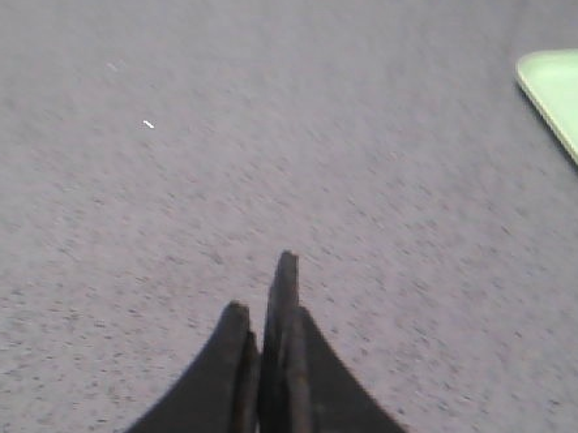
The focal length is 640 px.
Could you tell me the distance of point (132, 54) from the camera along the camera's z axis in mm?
583

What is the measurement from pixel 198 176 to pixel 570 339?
9.82 inches

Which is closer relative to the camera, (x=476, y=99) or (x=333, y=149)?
(x=333, y=149)

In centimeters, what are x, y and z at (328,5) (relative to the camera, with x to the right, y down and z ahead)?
(4.0, -21.6, 65.5)

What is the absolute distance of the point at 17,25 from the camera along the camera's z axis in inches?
24.92

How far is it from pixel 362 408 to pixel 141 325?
0.908 ft

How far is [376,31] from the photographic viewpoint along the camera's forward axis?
0.61 m

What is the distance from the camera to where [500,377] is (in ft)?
1.04

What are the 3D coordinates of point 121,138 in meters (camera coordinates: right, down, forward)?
(-0.126, -0.059, 0.479)

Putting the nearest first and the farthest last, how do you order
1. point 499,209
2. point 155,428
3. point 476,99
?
point 155,428 → point 499,209 → point 476,99

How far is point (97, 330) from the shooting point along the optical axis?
13.42 inches

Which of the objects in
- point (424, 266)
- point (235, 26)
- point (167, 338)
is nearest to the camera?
point (167, 338)

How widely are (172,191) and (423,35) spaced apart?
12.03 inches

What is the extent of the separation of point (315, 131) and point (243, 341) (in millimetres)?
382

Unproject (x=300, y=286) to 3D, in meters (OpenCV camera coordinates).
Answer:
(0.007, 0.040, 0.363)

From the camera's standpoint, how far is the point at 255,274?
0.37 m

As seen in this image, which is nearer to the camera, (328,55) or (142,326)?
(142,326)

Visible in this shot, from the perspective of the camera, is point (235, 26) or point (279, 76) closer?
point (279, 76)

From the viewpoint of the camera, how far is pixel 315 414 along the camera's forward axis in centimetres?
8.1

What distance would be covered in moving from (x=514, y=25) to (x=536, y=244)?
1.014 ft

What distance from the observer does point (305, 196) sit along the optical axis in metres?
0.42

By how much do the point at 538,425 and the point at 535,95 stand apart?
0.916ft

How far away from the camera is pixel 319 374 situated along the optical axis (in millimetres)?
92
